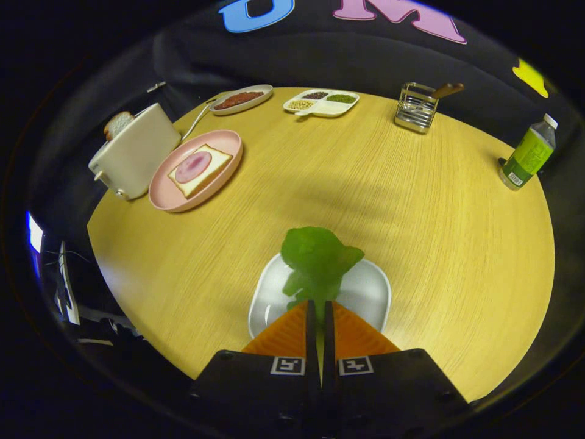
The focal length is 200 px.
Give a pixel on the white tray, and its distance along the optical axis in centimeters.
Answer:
(369, 293), 17.0 centimeters

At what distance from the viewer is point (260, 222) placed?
0.251 m

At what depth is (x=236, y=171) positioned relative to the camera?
0.317 m

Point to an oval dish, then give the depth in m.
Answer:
(241, 99), 0.482 m

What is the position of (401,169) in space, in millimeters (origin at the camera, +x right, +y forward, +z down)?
(159, 259, -88)

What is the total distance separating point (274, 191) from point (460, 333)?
0.312 m

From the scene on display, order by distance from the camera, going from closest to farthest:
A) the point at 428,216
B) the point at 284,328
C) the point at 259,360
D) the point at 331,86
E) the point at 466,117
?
the point at 259,360 < the point at 284,328 < the point at 428,216 < the point at 466,117 < the point at 331,86

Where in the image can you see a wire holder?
(417,108)

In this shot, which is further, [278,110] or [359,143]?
[278,110]

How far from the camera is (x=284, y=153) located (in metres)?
0.321

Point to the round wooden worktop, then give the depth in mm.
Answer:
[415, 202], 224 mm

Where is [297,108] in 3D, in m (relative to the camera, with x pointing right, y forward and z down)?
(0.001, 0.388, -0.288)

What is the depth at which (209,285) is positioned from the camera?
216 millimetres

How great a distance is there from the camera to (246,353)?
0.069 meters

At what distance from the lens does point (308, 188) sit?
268 mm

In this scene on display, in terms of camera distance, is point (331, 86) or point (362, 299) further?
point (331, 86)

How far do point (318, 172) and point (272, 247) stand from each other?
142 mm

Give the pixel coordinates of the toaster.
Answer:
(135,156)

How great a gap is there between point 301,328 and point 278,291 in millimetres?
87

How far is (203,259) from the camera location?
23.8cm

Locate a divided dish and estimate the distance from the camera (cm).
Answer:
(322,103), 37.9 cm

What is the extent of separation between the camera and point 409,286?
0.170 meters

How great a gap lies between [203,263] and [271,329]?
0.169 meters
